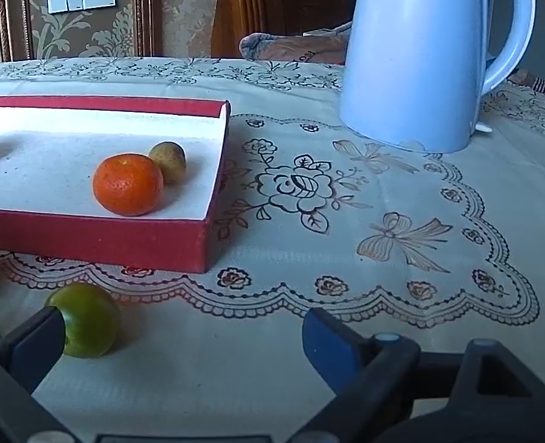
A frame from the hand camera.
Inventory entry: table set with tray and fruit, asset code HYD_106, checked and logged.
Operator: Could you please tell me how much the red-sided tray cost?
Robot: I can't tell what the tray cost from a photo.
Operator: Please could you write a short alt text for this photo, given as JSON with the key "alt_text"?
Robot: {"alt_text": "A table with a patterned cloth, holding fruit, a red and white tray and a light blue vessel with a handle, with dark gripper fingers in the foreground."}
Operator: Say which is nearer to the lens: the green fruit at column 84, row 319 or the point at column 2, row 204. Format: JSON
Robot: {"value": "green fruit at column 84, row 319"}
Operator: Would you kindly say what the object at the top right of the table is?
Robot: A light blue jug or kettle.
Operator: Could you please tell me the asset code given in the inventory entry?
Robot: The asset code in the entry is HYD_106.
